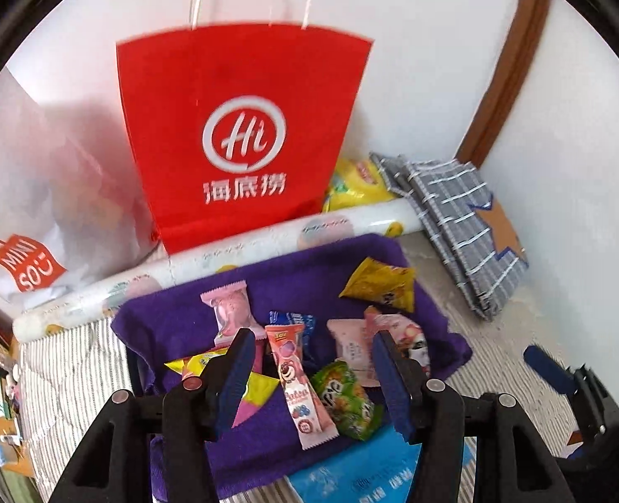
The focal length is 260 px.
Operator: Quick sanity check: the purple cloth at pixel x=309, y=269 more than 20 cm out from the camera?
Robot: Yes.
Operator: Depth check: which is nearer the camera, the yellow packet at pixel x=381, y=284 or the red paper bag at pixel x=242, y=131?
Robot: red paper bag
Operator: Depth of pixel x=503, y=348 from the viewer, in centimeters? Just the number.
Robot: 29.1
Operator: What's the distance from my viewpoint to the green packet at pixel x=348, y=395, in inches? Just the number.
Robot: 7.5
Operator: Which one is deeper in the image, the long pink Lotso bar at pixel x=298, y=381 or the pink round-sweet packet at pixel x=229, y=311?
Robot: pink round-sweet packet
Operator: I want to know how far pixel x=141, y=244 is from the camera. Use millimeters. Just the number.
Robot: 286
